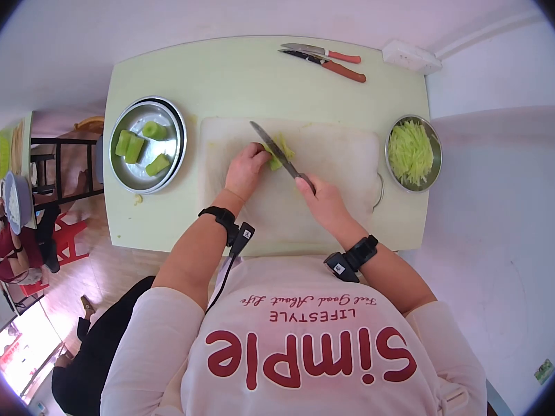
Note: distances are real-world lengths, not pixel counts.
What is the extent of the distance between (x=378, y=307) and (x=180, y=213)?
18.79 inches

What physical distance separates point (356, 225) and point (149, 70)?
2.125 ft

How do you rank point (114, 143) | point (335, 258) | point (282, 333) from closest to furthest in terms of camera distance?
point (282, 333) < point (335, 258) < point (114, 143)

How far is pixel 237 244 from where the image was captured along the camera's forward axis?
392 millimetres

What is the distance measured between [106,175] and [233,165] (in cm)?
43.2

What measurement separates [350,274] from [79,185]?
1.739 m

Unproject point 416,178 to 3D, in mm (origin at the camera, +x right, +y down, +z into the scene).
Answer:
(384, -79, 491)

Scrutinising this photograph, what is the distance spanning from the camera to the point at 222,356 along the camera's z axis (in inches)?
6.00

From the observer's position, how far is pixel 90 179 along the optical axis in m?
0.959

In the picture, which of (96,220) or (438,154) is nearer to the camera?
(438,154)

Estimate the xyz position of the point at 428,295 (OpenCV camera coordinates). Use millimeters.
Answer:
(242, 143, 258)

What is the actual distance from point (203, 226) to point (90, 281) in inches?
73.59

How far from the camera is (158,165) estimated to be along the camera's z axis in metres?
0.458

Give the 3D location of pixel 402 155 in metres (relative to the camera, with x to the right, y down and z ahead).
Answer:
(0.320, -0.133, 0.463)

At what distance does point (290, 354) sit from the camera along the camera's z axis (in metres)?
0.176

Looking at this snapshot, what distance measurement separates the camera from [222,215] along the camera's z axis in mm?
380

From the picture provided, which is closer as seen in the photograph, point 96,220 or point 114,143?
point 114,143

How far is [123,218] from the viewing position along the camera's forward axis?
0.509 meters

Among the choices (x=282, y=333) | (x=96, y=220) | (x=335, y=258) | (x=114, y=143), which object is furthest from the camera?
(x=96, y=220)

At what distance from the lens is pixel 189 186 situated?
1.603 ft

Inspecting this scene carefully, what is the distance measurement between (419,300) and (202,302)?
1.084ft

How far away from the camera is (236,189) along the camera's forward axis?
1.398ft
